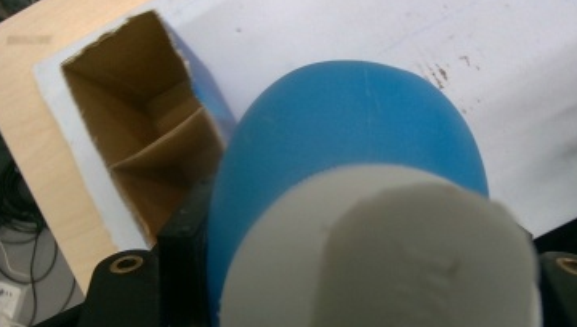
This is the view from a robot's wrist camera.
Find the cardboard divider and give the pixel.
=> (165, 145)
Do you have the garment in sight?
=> no
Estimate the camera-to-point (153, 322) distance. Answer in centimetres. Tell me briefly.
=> Estimated at 6.4 centimeters.
